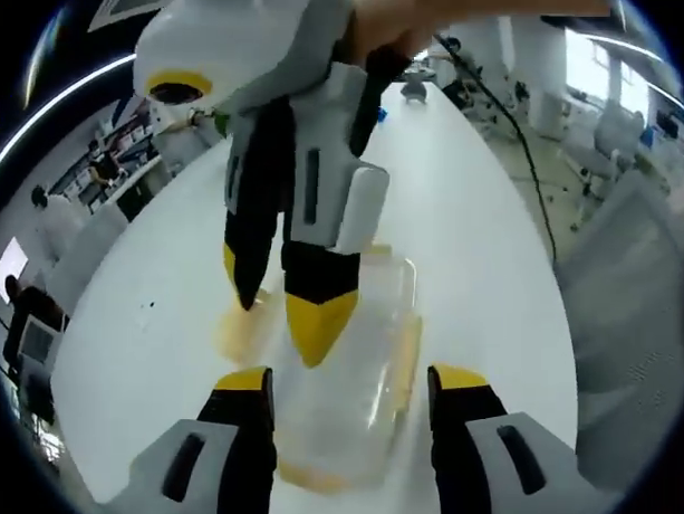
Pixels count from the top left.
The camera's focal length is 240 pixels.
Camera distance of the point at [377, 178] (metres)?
approx. 0.077 m
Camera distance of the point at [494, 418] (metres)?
approx. 0.050 m
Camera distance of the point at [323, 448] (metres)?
approx. 0.150 m
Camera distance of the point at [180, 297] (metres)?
approx. 0.304 m
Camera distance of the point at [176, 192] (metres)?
approx. 0.669 m
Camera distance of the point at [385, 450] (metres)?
approx. 0.140 m
